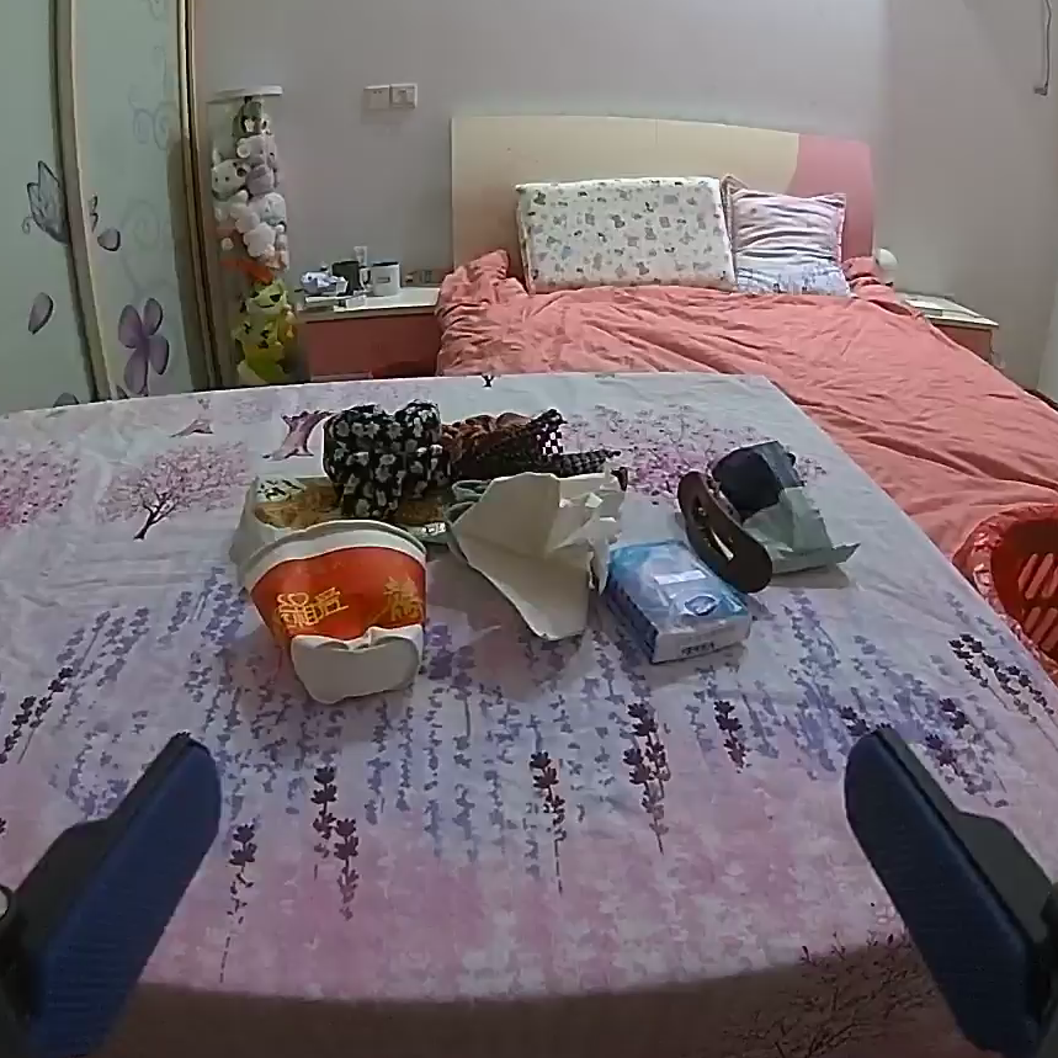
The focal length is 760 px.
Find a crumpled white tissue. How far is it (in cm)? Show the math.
Location: (536, 542)
Edge pixels: (502, 479), (597, 581)
Apparent size = sqrt((597 - 502)^2 + (581 - 479)^2) = 139 px
Physical size ≈ 6.8 cm
Distance from the camera = focal length * physical size / apparent size = 760 * 6.8 / 139 = 37.2 cm
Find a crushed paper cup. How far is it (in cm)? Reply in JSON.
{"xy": [345, 616], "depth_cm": 32.8}
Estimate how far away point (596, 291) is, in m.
2.149
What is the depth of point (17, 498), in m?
0.490
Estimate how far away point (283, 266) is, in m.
2.240
